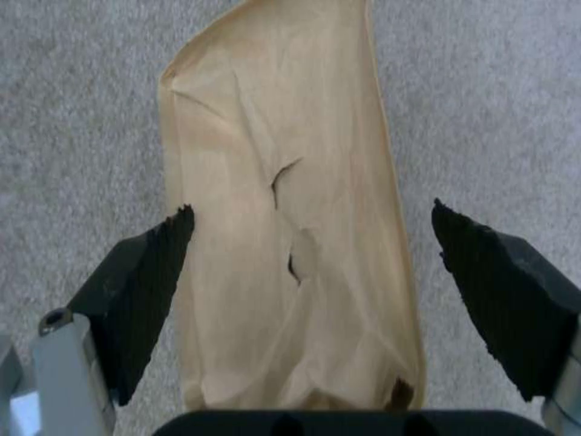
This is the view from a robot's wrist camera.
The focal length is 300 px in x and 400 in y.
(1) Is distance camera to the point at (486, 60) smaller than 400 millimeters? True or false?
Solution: true
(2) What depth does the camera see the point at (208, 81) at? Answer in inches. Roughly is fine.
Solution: 6 inches
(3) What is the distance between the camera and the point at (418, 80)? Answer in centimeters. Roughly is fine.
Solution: 21 centimeters
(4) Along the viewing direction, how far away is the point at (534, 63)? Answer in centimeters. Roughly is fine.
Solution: 22 centimeters
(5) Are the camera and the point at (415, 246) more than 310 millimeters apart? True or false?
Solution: false
